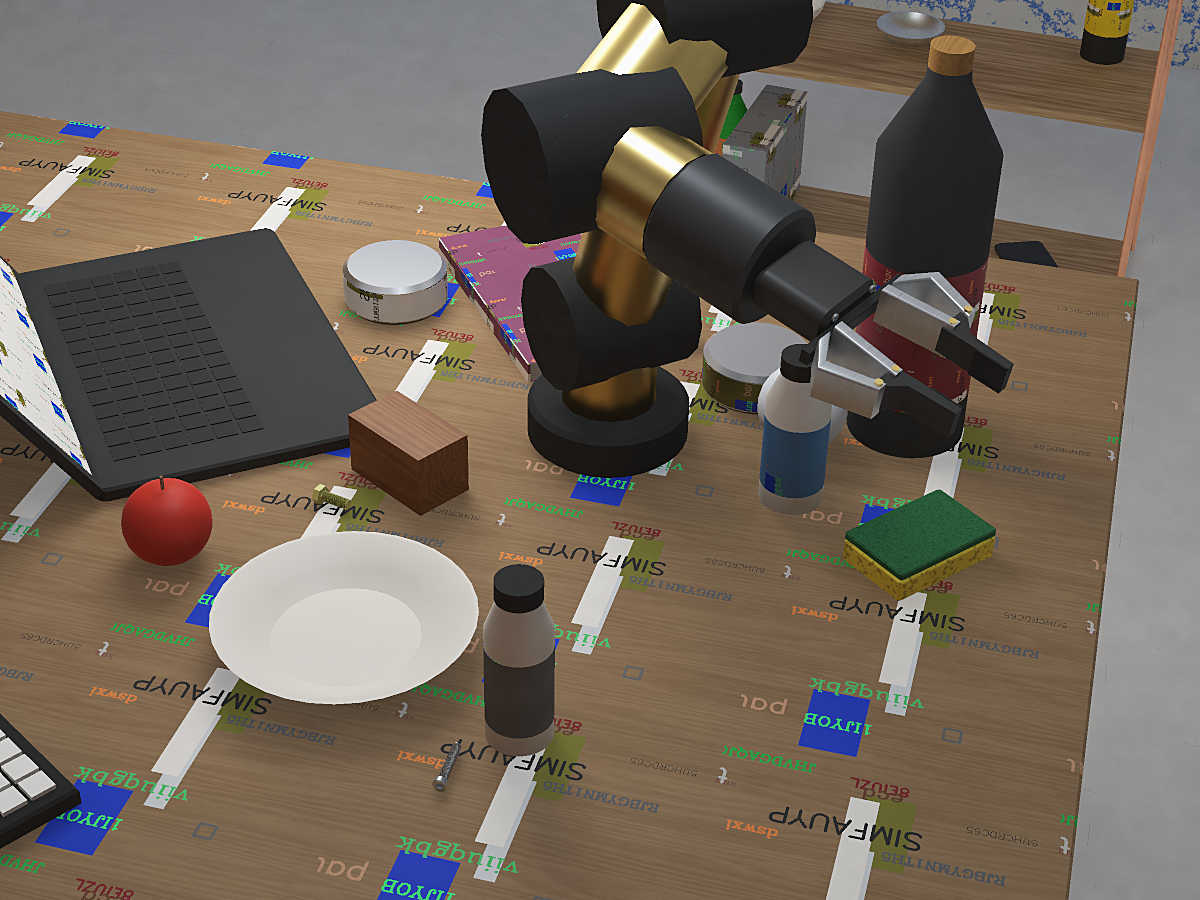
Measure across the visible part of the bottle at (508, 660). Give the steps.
Physical size ≈ 4.2 cm
Edge pixels: (483, 660), (554, 660)
Size in the image = 554 − 483 = 71 px
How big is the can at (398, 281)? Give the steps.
Physical size ≈ 8.3 cm
Edge pixels: (343, 285), (446, 279)
Size in the image = √((446 − 343)² + (285 − 279)²) = 103 px
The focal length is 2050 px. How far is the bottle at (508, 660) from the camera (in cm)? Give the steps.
Depth = focal length × physical size / size in the image = 2050 × 4.2 / 71 = 121.3 cm
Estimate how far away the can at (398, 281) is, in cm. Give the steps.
Depth = focal length × physical size / size in the image = 2050 × 8.3 / 103 = 165.2 cm
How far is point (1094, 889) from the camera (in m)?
1.996
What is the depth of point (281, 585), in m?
1.373
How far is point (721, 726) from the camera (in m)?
1.285
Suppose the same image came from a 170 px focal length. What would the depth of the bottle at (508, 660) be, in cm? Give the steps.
Depth = focal length × physical size / size in the image = 170 × 4.2 / 71 = 10.1 cm
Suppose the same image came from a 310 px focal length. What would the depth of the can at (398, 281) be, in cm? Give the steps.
Depth = focal length × physical size / size in the image = 310 × 8.3 / 103 = 25.0 cm
